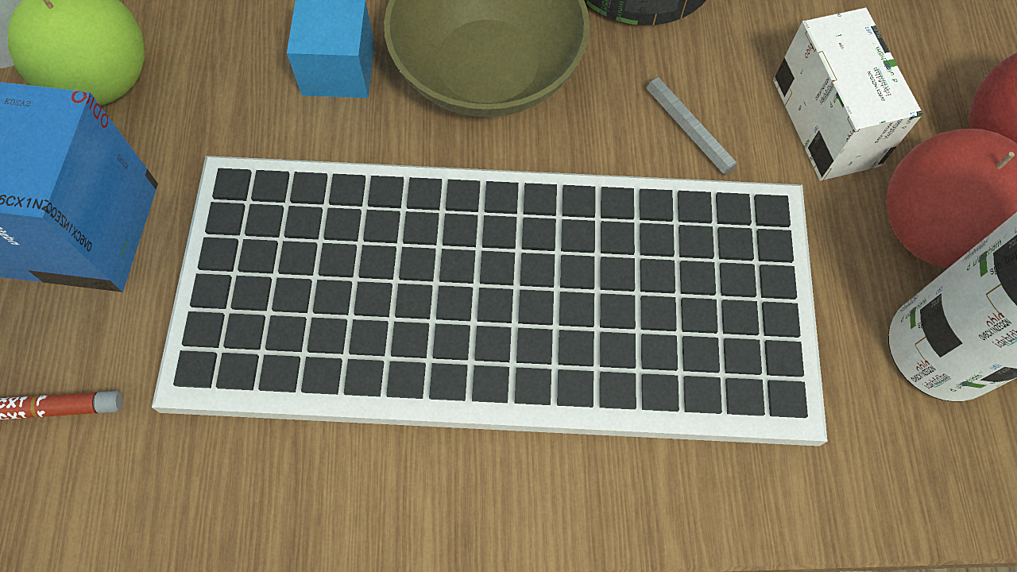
### At what distance from the camera does the bowl at <486, 50> appear? (in centimetres)
46.4

### In this photo, does the keyboard at <496, 302> lie less than 80 cm from the point the shot was taken from?
yes

### What's the z-distance of the block at <331, 48> from the camera? (in centimetres)
42.5

### How far away from the viewer does the box at <845, 94> sit? (in centimetres)
40.1

### How far is the spot at <438, 310> from where the picture was taken? (in centimetres)
39.1

